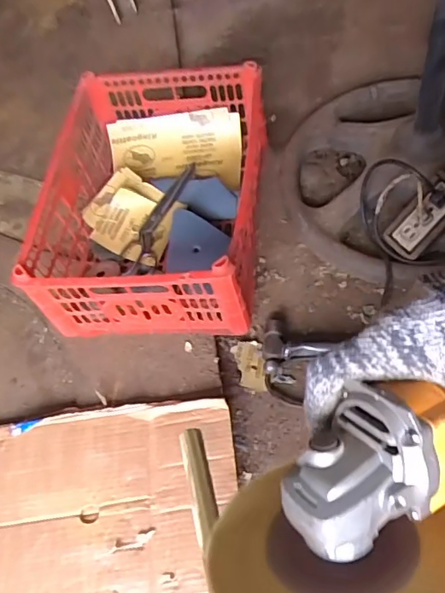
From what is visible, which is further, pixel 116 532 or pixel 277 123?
pixel 277 123

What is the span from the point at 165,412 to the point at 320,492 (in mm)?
494

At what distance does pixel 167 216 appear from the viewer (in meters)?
0.90

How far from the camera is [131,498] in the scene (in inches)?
25.94

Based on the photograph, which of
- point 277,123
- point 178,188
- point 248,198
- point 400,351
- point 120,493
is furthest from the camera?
point 277,123

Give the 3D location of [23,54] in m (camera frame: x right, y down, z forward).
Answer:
(-0.408, -0.493, 1.212)

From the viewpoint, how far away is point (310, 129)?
39.43 inches

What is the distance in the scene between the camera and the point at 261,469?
27.19 inches

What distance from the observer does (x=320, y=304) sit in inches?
32.36

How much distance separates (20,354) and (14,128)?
480 mm

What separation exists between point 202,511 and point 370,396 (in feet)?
0.45

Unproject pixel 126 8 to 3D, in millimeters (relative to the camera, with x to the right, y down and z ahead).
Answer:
(-191, -586, 1200)

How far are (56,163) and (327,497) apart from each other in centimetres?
77.5

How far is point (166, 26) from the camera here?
1200mm

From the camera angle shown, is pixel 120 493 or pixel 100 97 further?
pixel 100 97

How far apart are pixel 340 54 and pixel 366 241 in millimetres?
486

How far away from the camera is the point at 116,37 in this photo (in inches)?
47.17

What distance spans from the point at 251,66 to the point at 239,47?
0.39 m

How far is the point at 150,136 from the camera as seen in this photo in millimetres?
986

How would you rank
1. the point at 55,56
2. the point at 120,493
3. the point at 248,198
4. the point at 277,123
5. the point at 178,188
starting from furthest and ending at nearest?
the point at 55,56 → the point at 277,123 → the point at 178,188 → the point at 248,198 → the point at 120,493

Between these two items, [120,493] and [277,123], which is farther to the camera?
[277,123]

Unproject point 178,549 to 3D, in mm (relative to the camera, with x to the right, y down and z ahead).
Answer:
(-56, 315, 610)

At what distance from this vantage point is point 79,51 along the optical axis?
3.969 ft
